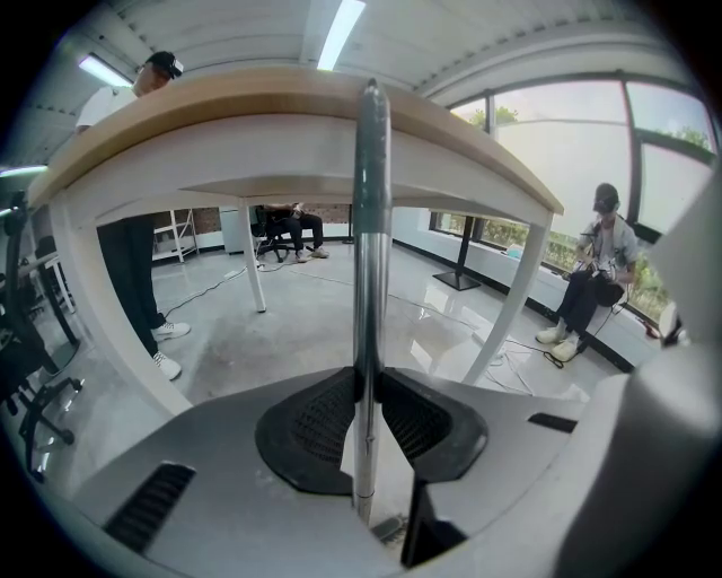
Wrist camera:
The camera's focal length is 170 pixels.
Are the camera and the point at x=246, y=314 separated by more than 200 centimeters?
Answer: no
I'd like the distance from the camera to the point at x=305, y=268.
Answer: roughly 181.8 centimeters
Are the camera and the point at x=267, y=285 separated by more than 300 centimeters?
Answer: no
I'd like the distance from the camera to the point at x=510, y=208.
Answer: roughly 21.6 centimeters
I want to know how far the point at x=269, y=140 is from the point at x=510, y=208.
Answer: roughly 33.4 centimeters
What depth does the camera see the point at x=269, y=140 at?
Answer: roughly 8.4 centimeters
how far between the point at x=260, y=357 and the point at x=305, y=268
Answer: roughly 124.9 centimeters
